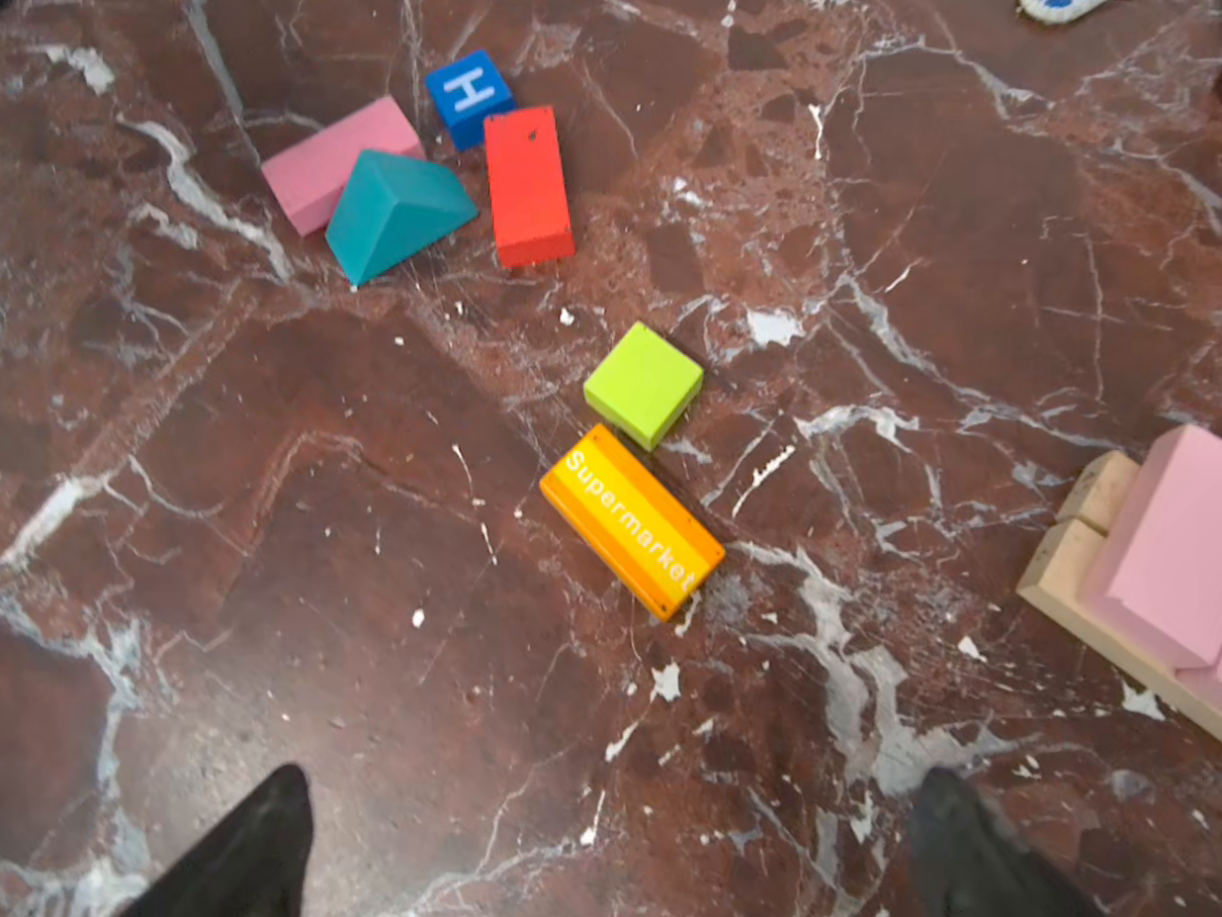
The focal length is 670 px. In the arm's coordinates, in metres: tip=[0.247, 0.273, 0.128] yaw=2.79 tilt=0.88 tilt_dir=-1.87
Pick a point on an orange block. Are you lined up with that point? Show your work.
Orange block: pixel (604, 494)
Spot straight below the gripper: (625, 757)
Error right in the image: about -0.005 m
Error up in the image: about 0.074 m
Image right, in the arm's axes = (cos(yaw), sin(yaw)) = (cos(2.79), sin(2.79)) = (-0.939, 0.344)
Image up, in the arm's axes = (-sin(yaw), cos(yaw)) = (-0.344, -0.939)
Move = error right * image right + error up * image up = -0.005 * (-0.939, 0.344) + 0.074 * (-0.344, -0.939) = (-0.021, -0.071) m
Goal = tip + move = (0.247, 0.273) + (-0.021, -0.071) = (0.226, 0.202) m
Length of the move = sqrt((-0.021)^2 + (-0.071)^2) = 0.074 m
Lined up (within 0.02 m)? 0.074 >= 0.02, so no
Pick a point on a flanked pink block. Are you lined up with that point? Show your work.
Flanked pink block: pixel (1165, 585)
Spot straight below the gripper: (625, 757)
Error right in the image: about 0.151 m
Error up in the image: about 0.041 m
Image right, in the arm's axes = (cos(yaw), sin(yaw)) = (cos(2.79), sin(2.79)) = (-0.939, 0.344)
Image up, in the arm's axes = (-sin(yaw), cos(yaw)) = (-0.344, -0.939)
Move = error right * image right + error up * image up = 0.151 * (-0.939, 0.344) + 0.041 * (-0.344, -0.939) = (-0.156, 0.013) m
Goal = tip + move = (0.247, 0.273) + (-0.156, 0.013) = (0.091, 0.286) m
Length of the move = sqrt((-0.156)^2 + 0.013^2) = 0.157 m
Lined up (within 0.02 m)? 0.157 >= 0.02, so no
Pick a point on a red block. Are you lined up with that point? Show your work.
Red block: pixel (519, 135)
Spot straight below the gripper: (625, 757)
Error right in the image: about -0.037 m
Error up in the image: about 0.215 m
Image right, in the arm's axes = (cos(yaw), sin(yaw)) = (cos(2.79), sin(2.79)) = (-0.939, 0.344)
Image up, in the arm's axes = (-sin(yaw), cos(yaw)) = (-0.344, -0.939)
Move = error right * image right + error up * image up = -0.037 * (-0.939, 0.344) + 0.215 * (-0.344, -0.939) = (-0.039, -0.215) m
Goal = tip + move = (0.247, 0.273) + (-0.039, -0.215) = (0.208, 0.058) m
Length of the move = sqrt((-0.039)^2 + (-0.215)^2) = 0.219 m
Lined up (within 0.02 m)? 0.219 >= 0.02, so no
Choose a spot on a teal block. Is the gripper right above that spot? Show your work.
Teal block: pixel (406, 205)
Spot straight below the gripper: (625, 757)
Error right in the image: about -0.076 m
Error up in the image: about 0.176 m
Image right, in the arm's axes = (cos(yaw), sin(yaw)) = (cos(2.79), sin(2.79)) = (-0.939, 0.344)
Image up, in the arm's axes = (-sin(yaw), cos(yaw)) = (-0.344, -0.939)
Move = error right * image right + error up * image up = -0.076 * (-0.939, 0.344) + 0.176 * (-0.344, -0.939) = (0.011, -0.191) m
Goal = tip + move = (0.247, 0.273) + (0.011, -0.191) = (0.258, 0.082) m
Length of the move = sqrt(0.011^2 + (-0.191)^2) = 0.191 m
Lined up (within 0.02 m)? 0.191 >= 0.02, so no
